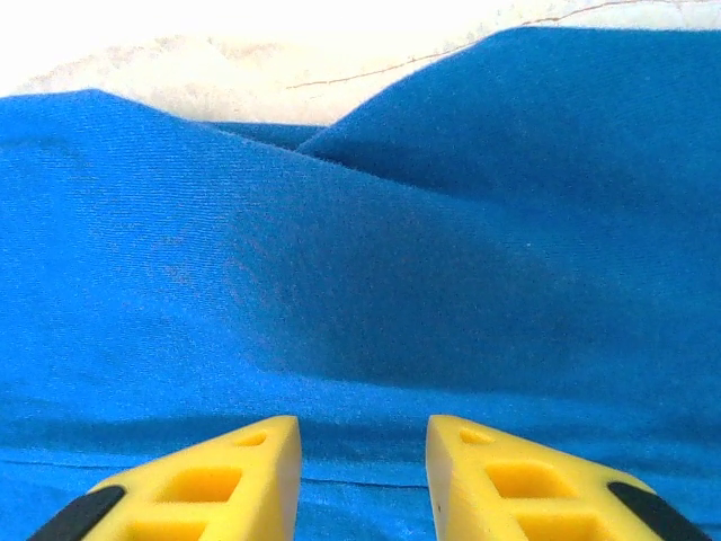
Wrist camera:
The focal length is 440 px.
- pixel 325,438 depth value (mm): 121
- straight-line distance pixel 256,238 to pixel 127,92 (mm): 56
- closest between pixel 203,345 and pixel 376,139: pixel 376,139
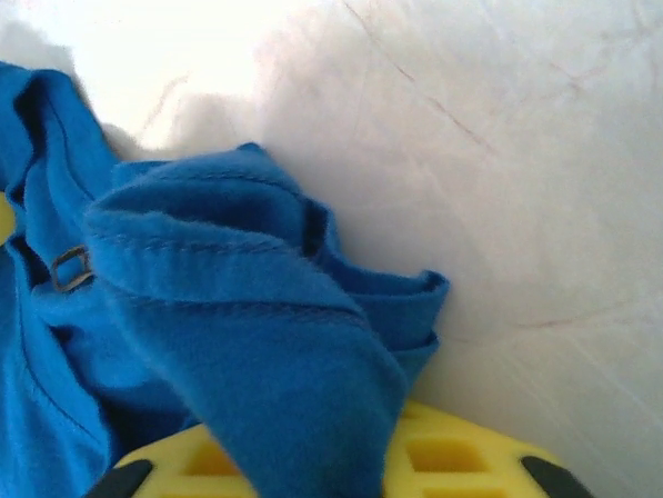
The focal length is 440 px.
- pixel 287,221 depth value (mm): 80
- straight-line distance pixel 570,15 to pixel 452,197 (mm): 31
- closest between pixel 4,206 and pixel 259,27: pixel 259,27
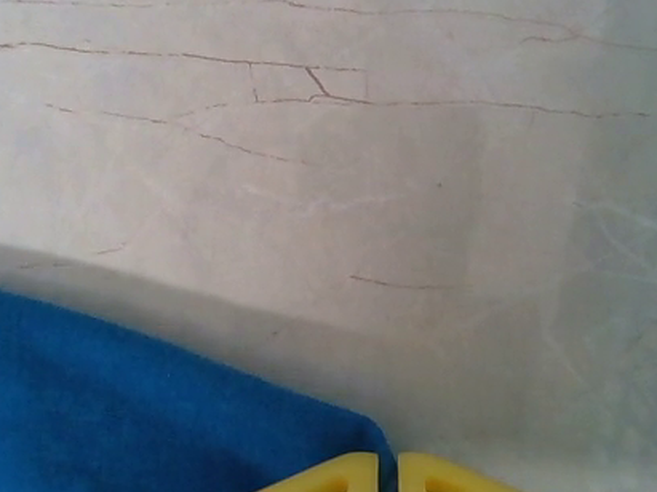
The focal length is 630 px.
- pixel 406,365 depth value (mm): 100
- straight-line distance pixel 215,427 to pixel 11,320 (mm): 36
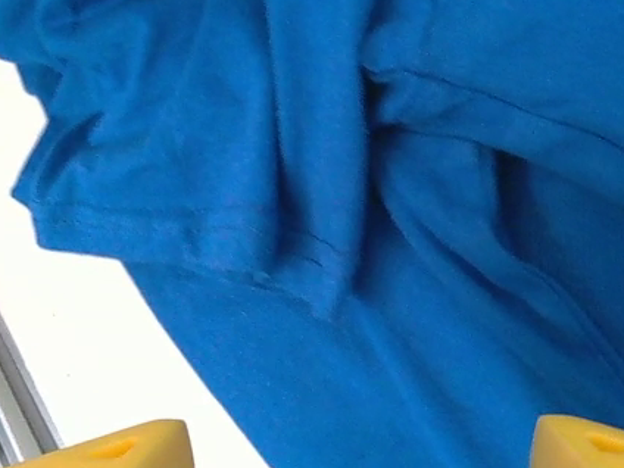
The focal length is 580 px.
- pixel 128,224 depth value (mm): 192
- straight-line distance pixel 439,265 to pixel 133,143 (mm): 106
